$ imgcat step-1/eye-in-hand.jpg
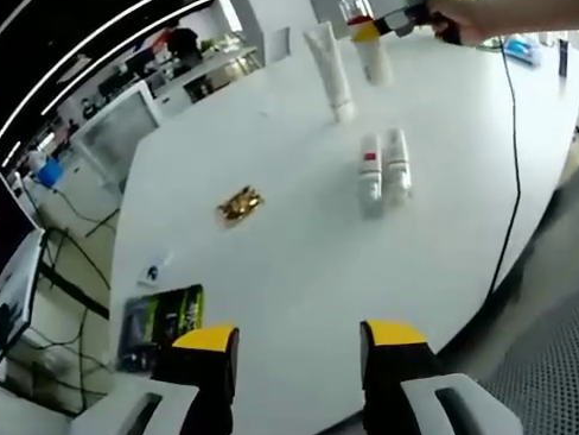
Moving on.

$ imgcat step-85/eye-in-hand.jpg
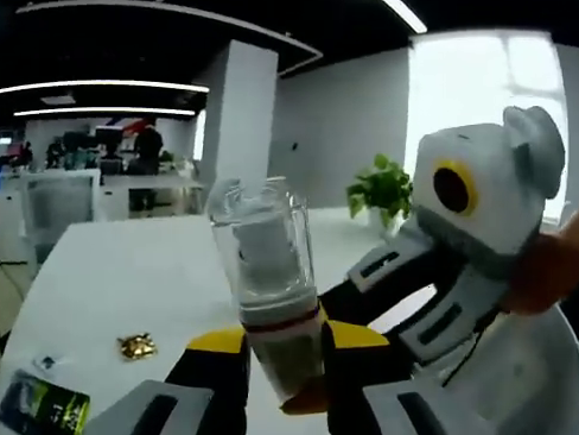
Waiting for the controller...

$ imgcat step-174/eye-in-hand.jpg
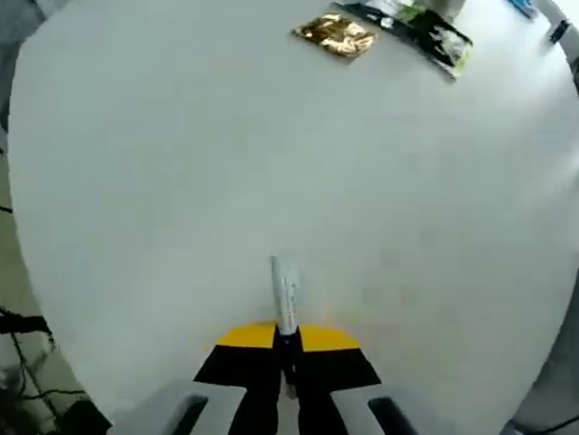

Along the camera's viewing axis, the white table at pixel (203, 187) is fifteen centimetres out.
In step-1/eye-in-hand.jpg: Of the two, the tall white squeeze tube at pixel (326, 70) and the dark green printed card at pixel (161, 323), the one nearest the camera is the dark green printed card.
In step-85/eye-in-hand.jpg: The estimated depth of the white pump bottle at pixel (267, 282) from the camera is nine centimetres.
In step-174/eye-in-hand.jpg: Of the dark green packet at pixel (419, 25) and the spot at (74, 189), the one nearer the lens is the spot at (74, 189).
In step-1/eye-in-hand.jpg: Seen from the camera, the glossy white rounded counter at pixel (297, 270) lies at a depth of twenty-six centimetres.
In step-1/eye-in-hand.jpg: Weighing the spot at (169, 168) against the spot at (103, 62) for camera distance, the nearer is the spot at (169, 168).
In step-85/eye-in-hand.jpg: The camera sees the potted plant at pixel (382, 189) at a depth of one hundred ten centimetres.
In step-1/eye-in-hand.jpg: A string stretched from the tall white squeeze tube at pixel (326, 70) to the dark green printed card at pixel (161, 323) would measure forty-five centimetres.
